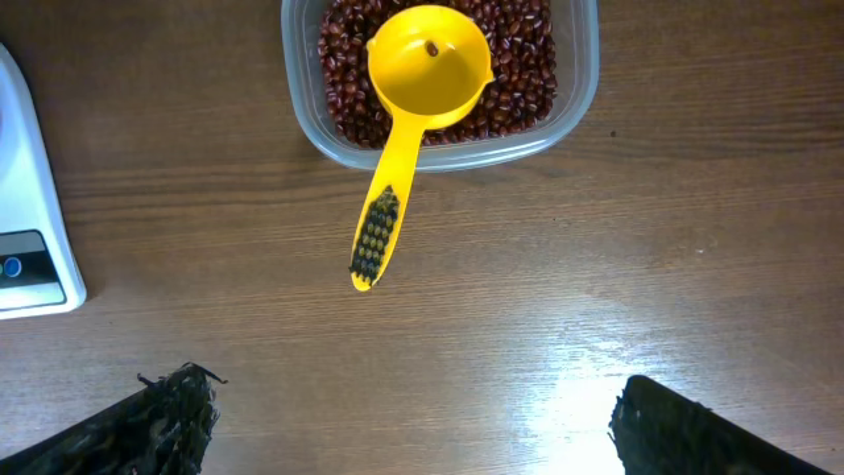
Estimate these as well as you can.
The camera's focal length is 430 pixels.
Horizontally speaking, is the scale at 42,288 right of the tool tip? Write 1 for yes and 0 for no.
0

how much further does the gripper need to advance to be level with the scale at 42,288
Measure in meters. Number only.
0.185

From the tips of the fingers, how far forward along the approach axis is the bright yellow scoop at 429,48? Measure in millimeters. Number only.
200

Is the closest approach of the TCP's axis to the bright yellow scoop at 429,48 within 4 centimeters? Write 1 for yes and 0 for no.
0

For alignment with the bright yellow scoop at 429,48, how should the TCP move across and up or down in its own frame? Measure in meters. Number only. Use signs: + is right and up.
(0.005, 0.068)

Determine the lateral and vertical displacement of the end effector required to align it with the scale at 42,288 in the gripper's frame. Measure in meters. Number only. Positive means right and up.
(-0.268, -0.087)

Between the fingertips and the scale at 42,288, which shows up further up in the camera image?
the scale at 42,288

